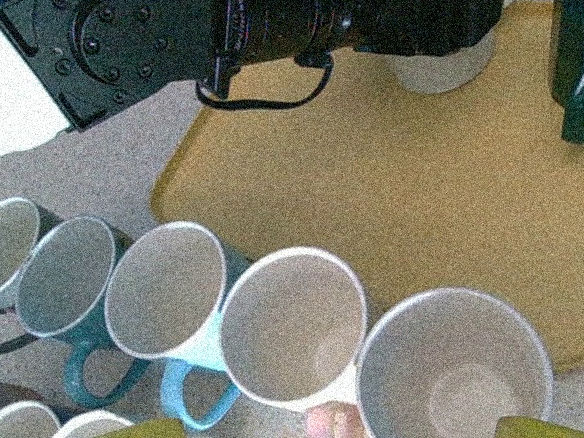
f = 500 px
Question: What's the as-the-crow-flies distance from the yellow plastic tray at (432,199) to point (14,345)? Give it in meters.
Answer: 0.336 m

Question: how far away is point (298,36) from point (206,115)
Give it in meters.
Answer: 0.243 m

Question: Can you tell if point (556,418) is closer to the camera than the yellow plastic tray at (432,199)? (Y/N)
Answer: Y

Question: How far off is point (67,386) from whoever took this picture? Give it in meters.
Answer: 0.306 m

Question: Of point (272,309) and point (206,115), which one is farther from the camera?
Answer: Point (206,115)

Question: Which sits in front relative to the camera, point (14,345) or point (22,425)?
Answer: Point (22,425)

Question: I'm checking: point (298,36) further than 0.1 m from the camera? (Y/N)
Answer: Y

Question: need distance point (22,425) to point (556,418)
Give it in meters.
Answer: 0.333 m

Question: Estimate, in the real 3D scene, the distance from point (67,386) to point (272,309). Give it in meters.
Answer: 0.135 m

